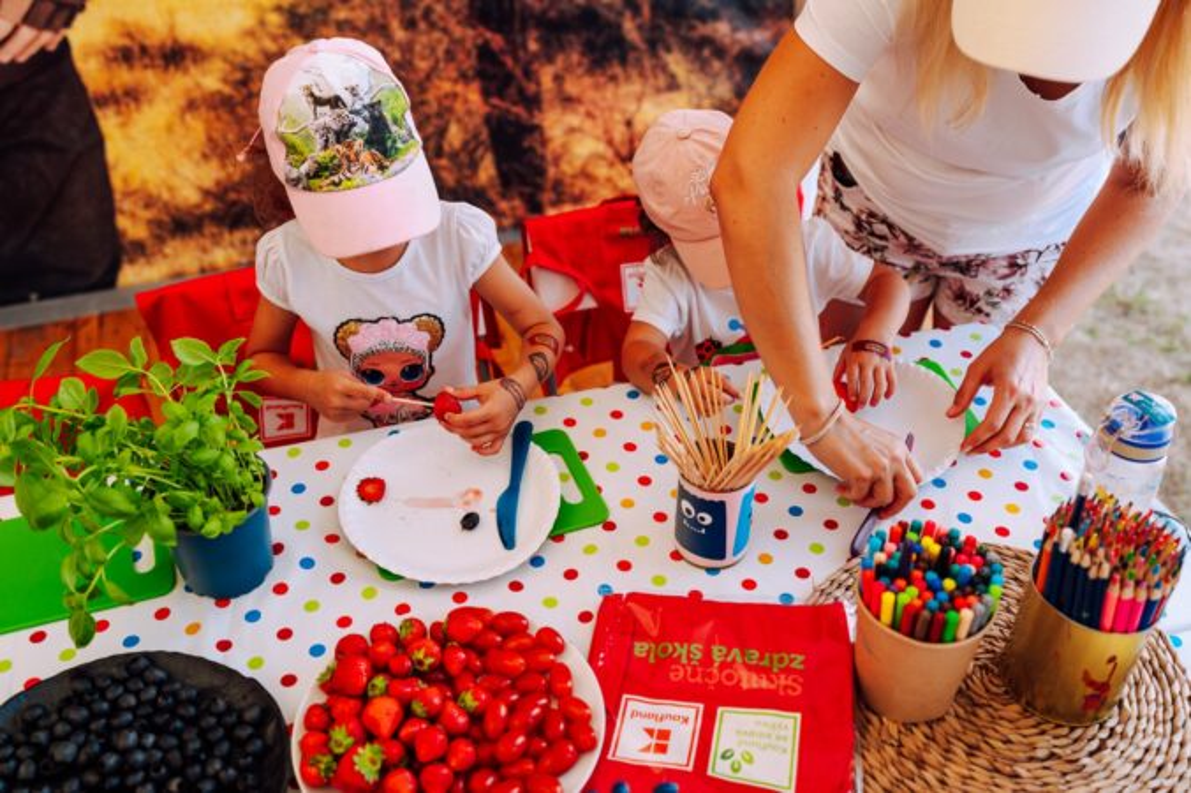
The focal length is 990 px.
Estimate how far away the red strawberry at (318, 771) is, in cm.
90.9
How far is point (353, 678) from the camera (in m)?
0.975
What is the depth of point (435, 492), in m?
1.273
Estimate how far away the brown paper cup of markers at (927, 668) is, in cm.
98.3
